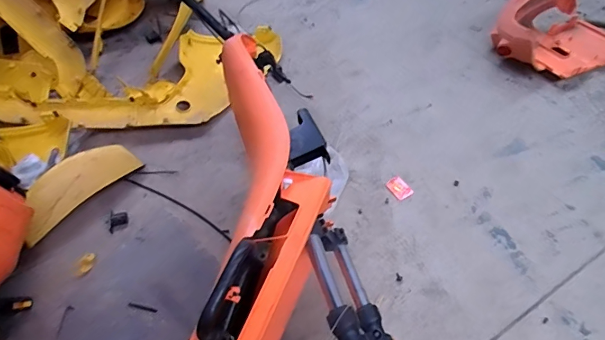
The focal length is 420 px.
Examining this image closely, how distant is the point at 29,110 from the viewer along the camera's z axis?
47.82 inches

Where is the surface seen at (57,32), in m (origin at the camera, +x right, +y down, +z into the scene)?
(-0.748, -0.424, 1.312)

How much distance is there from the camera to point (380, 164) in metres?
1.175

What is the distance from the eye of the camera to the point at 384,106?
53.10 inches

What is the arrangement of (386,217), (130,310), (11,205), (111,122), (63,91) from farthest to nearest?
1. (63,91)
2. (111,122)
3. (386,217)
4. (130,310)
5. (11,205)

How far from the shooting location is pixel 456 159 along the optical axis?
118.9 centimetres

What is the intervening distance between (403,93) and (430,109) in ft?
0.366

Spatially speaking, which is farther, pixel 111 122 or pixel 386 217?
pixel 111 122

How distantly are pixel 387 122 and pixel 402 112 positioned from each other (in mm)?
71

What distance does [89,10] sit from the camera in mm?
1474

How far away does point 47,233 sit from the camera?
1.011 meters

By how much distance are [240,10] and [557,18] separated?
4.182 feet

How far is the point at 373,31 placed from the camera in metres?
1.638

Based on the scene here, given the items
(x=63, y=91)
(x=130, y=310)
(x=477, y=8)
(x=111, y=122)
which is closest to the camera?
(x=130, y=310)

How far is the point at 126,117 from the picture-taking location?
1.233 m

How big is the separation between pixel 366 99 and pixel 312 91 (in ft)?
0.589

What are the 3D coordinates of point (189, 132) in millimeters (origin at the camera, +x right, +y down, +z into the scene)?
(-333, -111, 1255)

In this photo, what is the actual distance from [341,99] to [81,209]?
815 millimetres

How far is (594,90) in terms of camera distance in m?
1.407

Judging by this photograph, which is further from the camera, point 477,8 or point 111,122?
point 477,8

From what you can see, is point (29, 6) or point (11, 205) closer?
point (11, 205)

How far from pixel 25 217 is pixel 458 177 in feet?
3.341

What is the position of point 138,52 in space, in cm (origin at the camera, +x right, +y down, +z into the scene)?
(-58.3, -42.4, 152.0)
